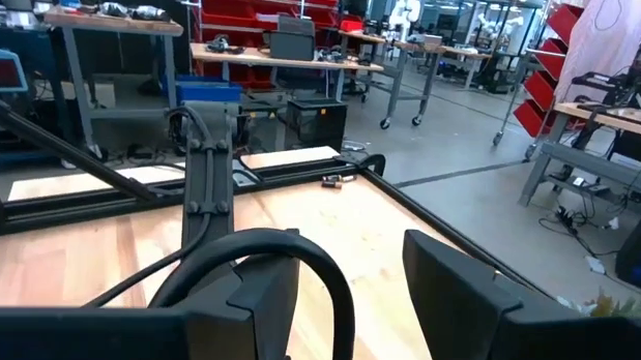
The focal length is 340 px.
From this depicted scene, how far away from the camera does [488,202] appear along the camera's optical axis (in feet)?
8.848

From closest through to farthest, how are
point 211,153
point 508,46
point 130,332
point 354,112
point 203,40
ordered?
point 130,332, point 211,153, point 203,40, point 354,112, point 508,46

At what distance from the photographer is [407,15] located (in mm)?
3507

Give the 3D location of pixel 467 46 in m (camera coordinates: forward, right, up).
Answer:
(5.425, 2.400, 2.187)

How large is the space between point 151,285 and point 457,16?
6034mm

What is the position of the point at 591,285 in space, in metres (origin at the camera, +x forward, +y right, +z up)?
(1.923, 1.584, -0.614)

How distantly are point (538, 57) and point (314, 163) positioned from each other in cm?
367.2

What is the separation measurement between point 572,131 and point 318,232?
3.058 metres

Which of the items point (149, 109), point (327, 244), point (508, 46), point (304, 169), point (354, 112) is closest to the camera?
point (327, 244)

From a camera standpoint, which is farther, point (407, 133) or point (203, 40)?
point (407, 133)

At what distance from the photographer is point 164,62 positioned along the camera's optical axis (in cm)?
251.0

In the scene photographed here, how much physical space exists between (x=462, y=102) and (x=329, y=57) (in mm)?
3178

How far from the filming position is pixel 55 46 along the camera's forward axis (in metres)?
2.064

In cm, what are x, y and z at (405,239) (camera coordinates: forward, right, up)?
(10.6, 2.7, -1.9)

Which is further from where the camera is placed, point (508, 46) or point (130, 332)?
point (508, 46)

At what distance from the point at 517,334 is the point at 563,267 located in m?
2.531

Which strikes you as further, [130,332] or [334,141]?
[334,141]

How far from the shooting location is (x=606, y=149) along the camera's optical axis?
9.363 feet

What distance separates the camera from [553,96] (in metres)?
3.295

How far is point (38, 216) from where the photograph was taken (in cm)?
55.0

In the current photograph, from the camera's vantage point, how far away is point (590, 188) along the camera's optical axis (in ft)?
8.275

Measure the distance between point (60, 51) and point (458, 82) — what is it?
6257 mm

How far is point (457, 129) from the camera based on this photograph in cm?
440.7
